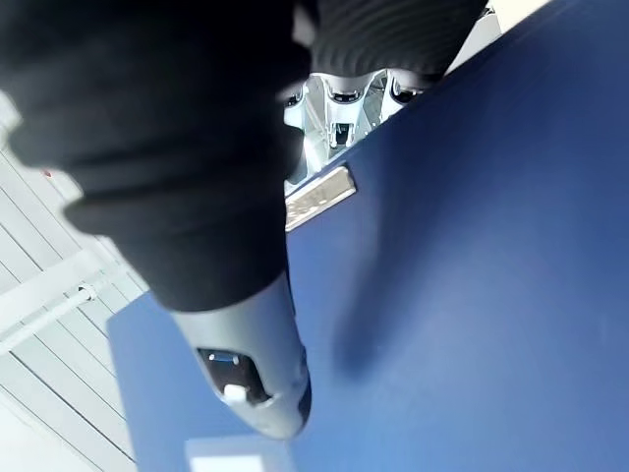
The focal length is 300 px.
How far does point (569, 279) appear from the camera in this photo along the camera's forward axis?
89 millimetres

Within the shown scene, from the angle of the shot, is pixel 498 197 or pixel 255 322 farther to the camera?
pixel 498 197

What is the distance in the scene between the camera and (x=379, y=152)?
0.101 m

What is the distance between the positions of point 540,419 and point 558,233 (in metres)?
0.058

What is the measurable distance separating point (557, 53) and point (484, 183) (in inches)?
1.65

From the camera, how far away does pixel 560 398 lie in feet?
0.303

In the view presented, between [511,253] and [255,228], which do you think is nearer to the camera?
[255,228]

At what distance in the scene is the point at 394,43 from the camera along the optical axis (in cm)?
8.3

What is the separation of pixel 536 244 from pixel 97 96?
11.1cm

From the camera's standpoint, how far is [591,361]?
0.290 feet

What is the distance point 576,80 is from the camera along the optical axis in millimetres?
85

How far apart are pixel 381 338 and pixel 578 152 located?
0.273 feet

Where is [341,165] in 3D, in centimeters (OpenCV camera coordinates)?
(1.3, -3.0, 11.1)

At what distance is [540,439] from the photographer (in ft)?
0.304

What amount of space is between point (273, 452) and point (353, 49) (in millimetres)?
159

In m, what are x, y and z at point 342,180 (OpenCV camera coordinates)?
(0.013, -0.024, 0.109)

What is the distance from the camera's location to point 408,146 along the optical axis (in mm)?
98

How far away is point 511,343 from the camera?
95mm

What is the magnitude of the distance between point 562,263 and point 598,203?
2.0cm

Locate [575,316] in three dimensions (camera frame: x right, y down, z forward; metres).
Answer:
(0.082, 0.021, 0.089)

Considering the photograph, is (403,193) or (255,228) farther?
(403,193)
